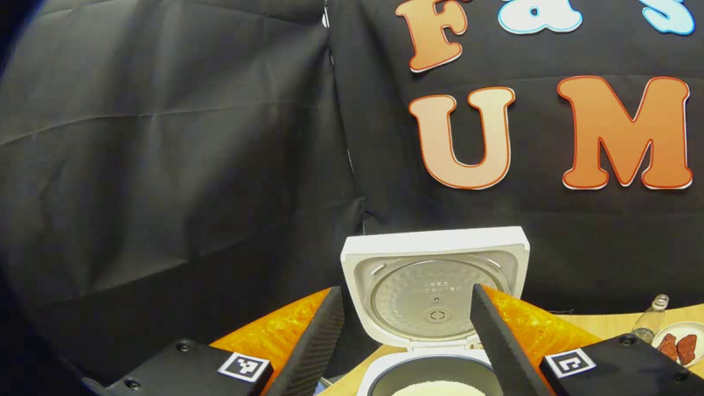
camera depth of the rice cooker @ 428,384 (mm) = 384
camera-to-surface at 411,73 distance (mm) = 789
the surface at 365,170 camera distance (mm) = 1064
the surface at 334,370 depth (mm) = 1136
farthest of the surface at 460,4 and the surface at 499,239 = surface at 460,4
